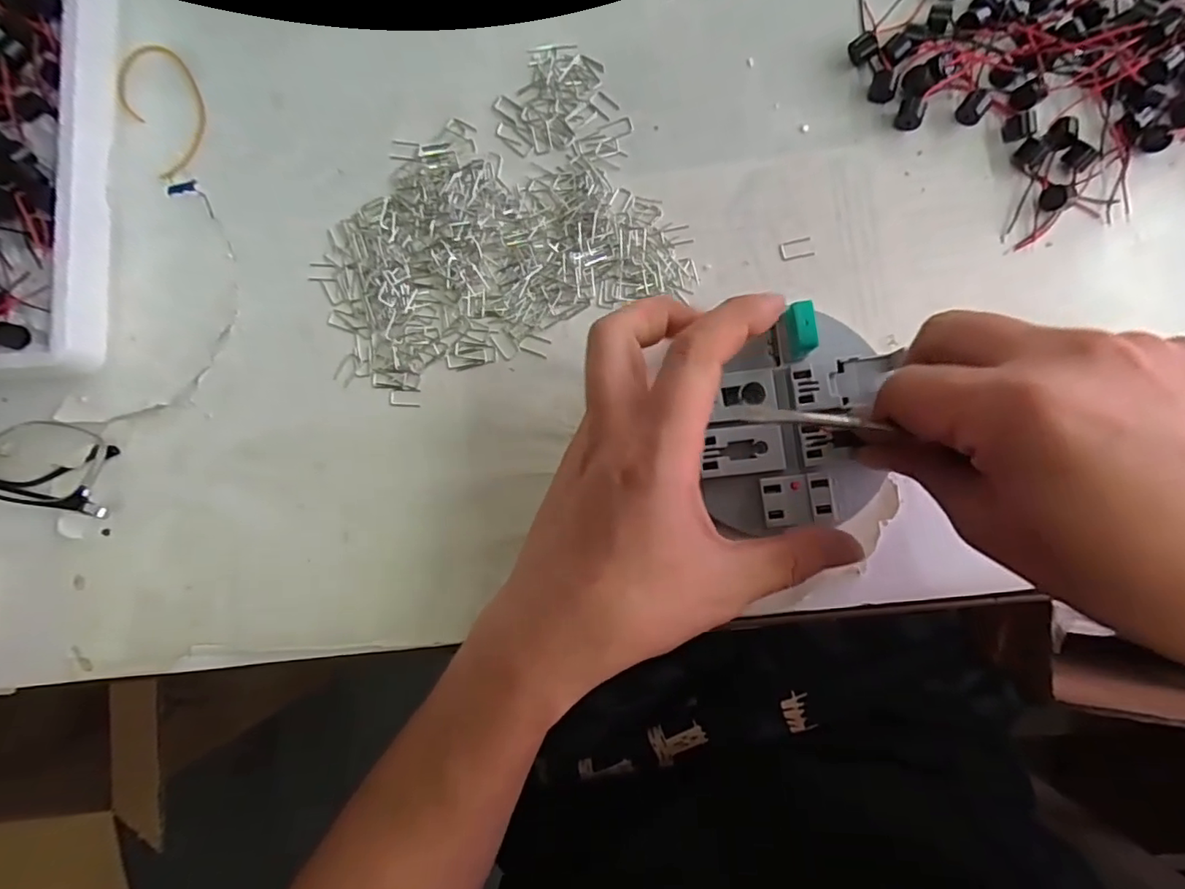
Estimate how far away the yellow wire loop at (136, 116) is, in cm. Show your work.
Edges: (132, 49), (192, 162)
Physical size ≈ 6.7 cm
Size in pixels = √((192 − 132)² + (162 − 49)²) = 128 px
Focal length ≈ 570 px
Depth = focal length × physical size ÷ size in pixels = 570 × 6.7 ÷ 128 = 29.8 cm
